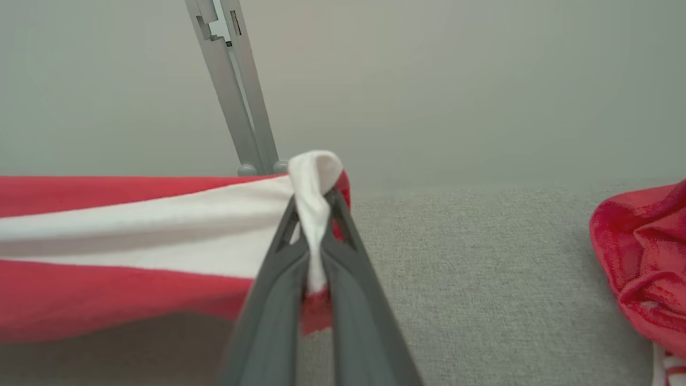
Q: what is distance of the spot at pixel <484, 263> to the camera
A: 243 mm
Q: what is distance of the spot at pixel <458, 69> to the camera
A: 514 mm
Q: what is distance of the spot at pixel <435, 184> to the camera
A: 634 mm
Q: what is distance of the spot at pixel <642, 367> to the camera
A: 181 mm
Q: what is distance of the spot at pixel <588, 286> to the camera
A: 221 mm
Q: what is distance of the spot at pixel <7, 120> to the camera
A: 629 mm
